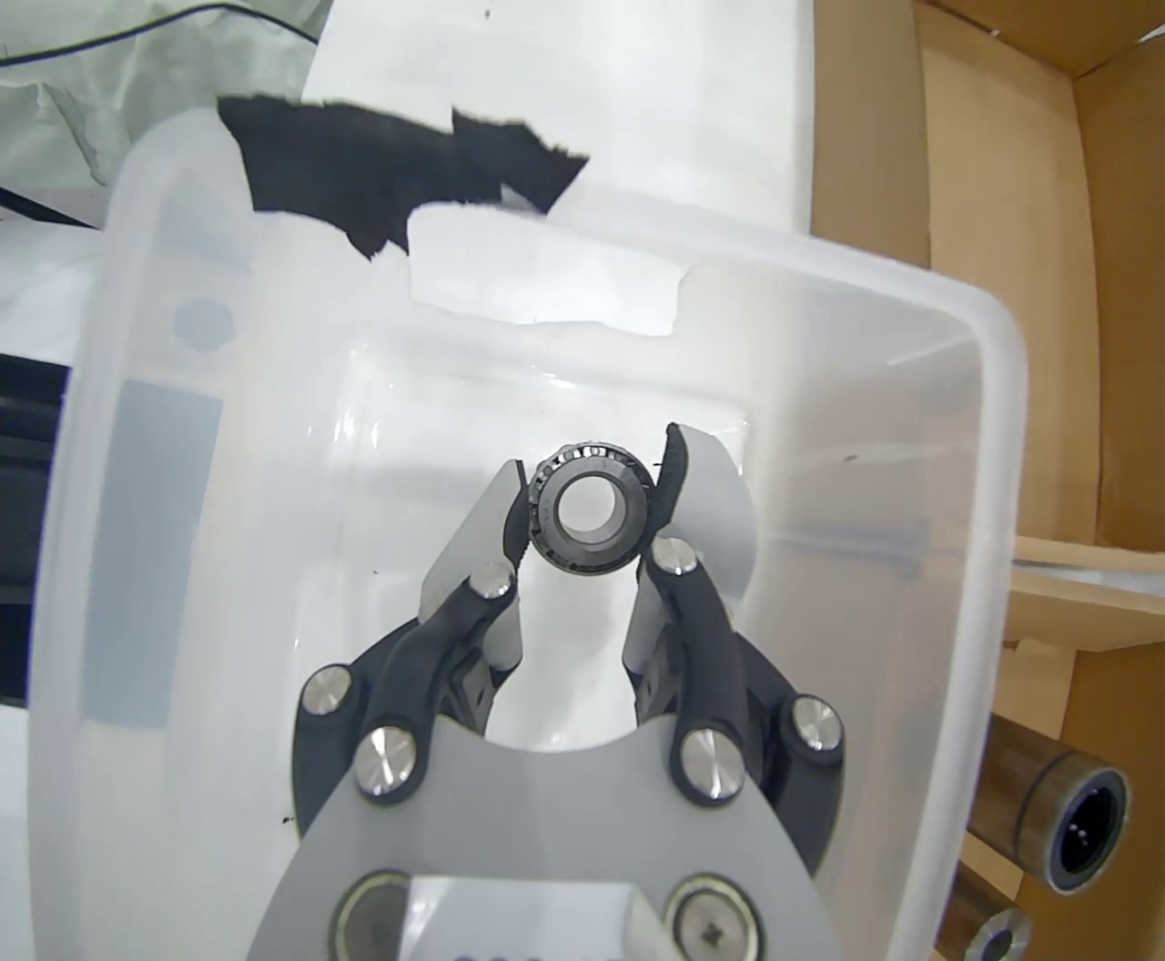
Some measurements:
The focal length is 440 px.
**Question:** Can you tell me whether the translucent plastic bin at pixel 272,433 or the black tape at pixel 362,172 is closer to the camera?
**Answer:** The black tape

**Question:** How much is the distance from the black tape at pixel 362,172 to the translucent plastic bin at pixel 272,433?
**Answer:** 0.114 meters

